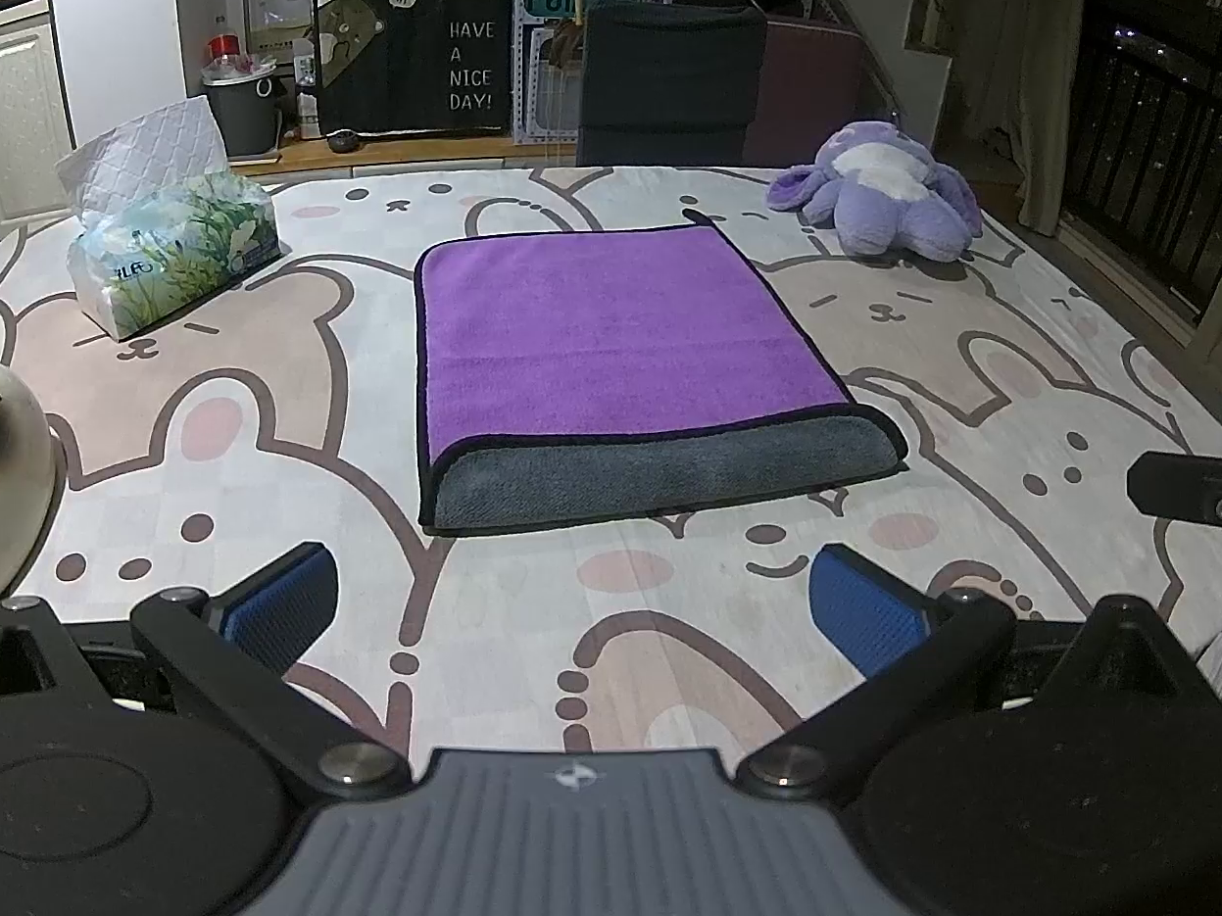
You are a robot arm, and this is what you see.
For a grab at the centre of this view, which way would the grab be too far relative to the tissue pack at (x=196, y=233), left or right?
right
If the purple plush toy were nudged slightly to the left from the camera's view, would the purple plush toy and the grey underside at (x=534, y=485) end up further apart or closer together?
closer together
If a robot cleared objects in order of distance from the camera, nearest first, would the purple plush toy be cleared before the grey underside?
no
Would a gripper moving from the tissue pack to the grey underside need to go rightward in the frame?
yes
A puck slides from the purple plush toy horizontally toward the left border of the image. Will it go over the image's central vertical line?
yes
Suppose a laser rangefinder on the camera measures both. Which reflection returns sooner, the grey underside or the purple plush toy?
the grey underside
